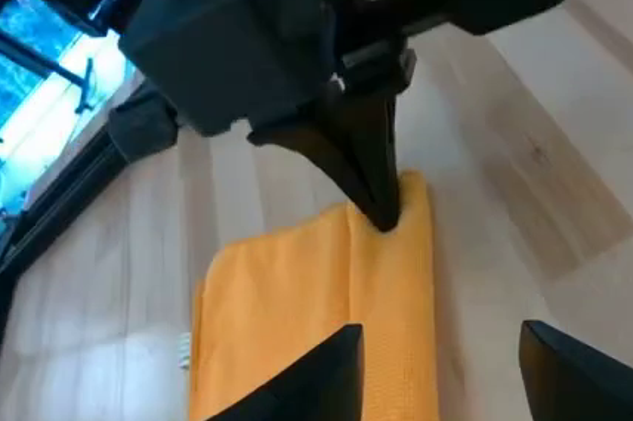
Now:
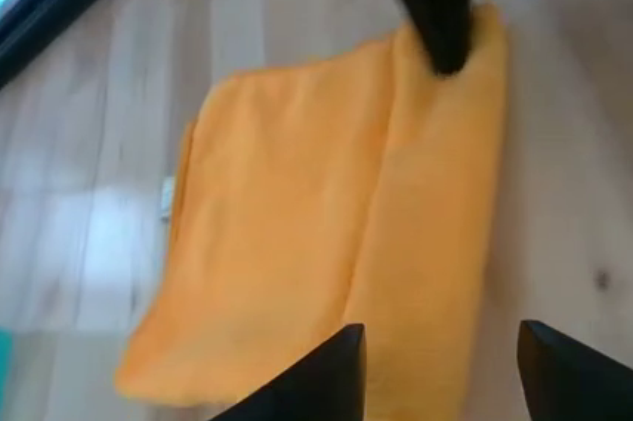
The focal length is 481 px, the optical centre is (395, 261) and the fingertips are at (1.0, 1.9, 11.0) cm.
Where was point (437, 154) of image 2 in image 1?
[387, 296]
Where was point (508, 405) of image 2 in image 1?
out of view
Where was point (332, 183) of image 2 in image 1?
[314, 326]
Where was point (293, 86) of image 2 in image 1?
[276, 250]
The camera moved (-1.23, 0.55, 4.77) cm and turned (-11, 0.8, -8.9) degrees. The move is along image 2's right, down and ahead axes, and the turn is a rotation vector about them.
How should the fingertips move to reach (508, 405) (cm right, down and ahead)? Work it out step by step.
Match in image 1: out of view, so can't triangulate
Estimated depth ≈ 14.2 cm
Right of the camera = (x - centre x) × depth / focal length = (508 - 395) × 14.2 / 481 = 3.3 cm
Down from the camera = (y - centre y) × depth / focal length = (405 - 261) × 14.2 / 481 = 4.3 cm
From the fingertips = (right, down, depth) - fingertips = (3.3, 4.3, 14.2) - (1.0, 1.9, 11.0) = (2.3, 2.4, 3.2) cm
Between the fingers? no
